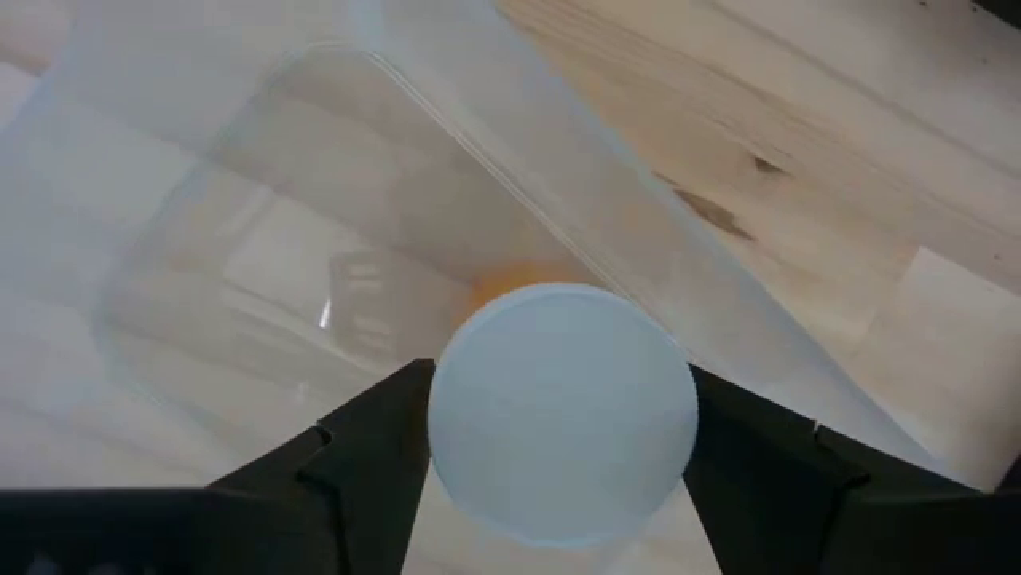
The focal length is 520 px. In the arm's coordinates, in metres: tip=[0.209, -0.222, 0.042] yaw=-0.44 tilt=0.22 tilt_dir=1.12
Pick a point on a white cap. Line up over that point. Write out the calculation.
White cap: pixel (457, 427)
Going straight down, the gripper lands at: (558, 380)
Gap right in the image ≈ -0.018 m
Gap up in the image ≈ 0.001 m
Image right, in the arm's axes = (cos(yaw), sin(yaw)) = (cos(-0.44), sin(-0.44)) = (0.905, -0.426)
Image up, in the arm's axes = (-sin(yaw), cos(yaw)) = (0.426, 0.905)
Move = gap right × image right + gap up × image up = -0.018 × (0.905, -0.426) + 0.001 × (0.426, 0.905) = (-0.016, 0.009) m
Target = tip + move = (0.209, -0.222) + (-0.016, 0.009) = (0.193, -0.213) m
Distance to move = √((-0.016)² + 0.009²) = 0.018 m
Lined up already (within 0.02 m)? 0.018 < 0.02, so yes
